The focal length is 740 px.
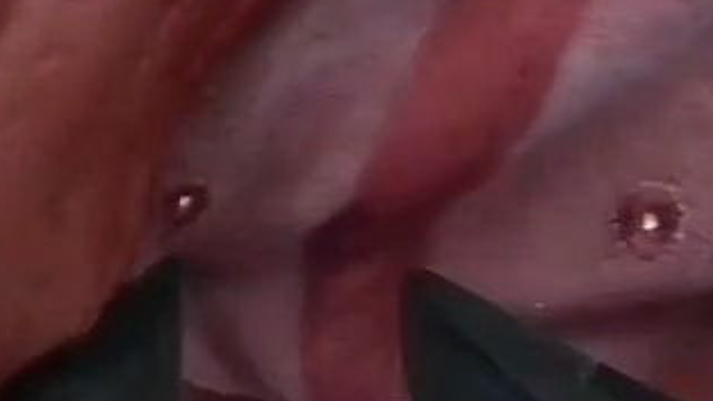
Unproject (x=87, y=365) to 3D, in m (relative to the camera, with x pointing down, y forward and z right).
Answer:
(0.016, 0.070, -0.026)

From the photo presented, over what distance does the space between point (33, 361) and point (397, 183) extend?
0.174 ft

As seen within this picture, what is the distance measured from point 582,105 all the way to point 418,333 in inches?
1.42

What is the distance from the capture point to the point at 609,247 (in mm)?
109

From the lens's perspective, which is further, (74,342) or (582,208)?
(582,208)

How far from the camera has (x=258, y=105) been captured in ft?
0.311

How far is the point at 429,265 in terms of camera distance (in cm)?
11.1

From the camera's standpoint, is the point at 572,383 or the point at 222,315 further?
the point at 222,315

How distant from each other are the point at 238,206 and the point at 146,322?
2.4 centimetres

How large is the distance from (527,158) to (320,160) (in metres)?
0.028

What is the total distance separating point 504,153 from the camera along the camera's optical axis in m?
0.103

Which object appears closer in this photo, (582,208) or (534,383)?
(534,383)

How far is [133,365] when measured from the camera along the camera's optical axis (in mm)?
72

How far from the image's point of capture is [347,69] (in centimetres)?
9.6

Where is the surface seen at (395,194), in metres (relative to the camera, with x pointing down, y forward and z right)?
(-0.001, 0.105, 0.005)

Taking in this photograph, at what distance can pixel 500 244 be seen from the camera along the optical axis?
10.9cm

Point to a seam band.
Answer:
[33,131]

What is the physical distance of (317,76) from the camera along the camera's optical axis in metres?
0.095
